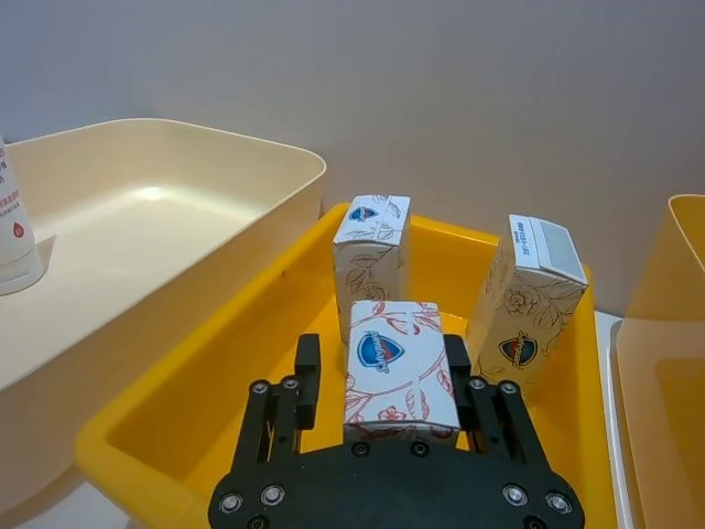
Pixel column 255, row 317 and the small yellow bin at column 198, row 408 are 5.3 cm apart.
The distance between the lens and the small yellow bin at column 198, row 408 is 20.2 cm.
Relative to the camera, pixel column 672, row 149 sits at a depth of 28.9 cm.
Pixel column 228, row 316 lies at roughly 21.1 cm from the camera.
